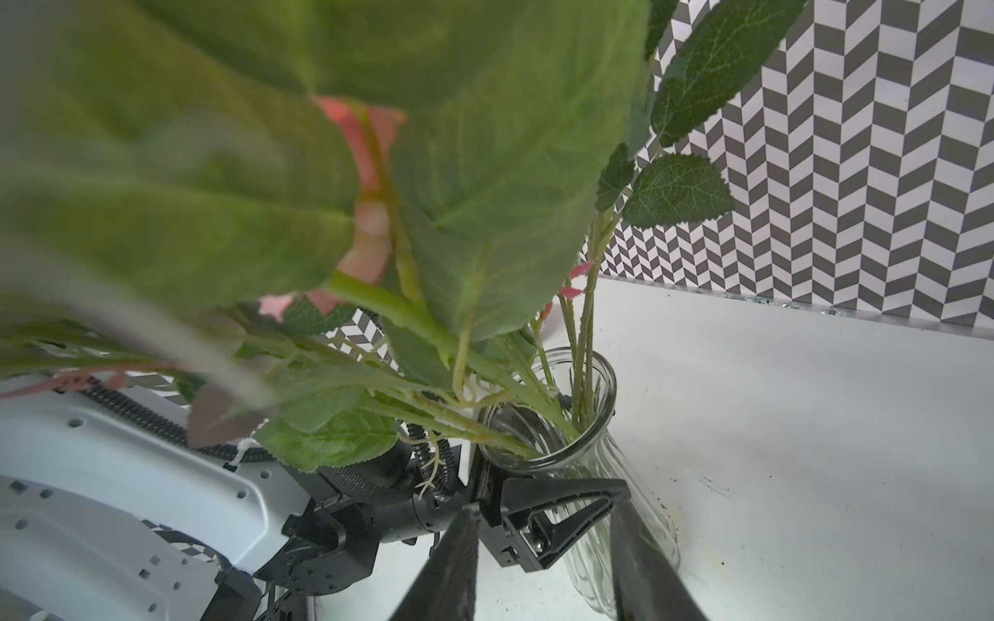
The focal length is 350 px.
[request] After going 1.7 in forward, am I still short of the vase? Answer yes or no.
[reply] Yes
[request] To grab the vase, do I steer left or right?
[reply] right
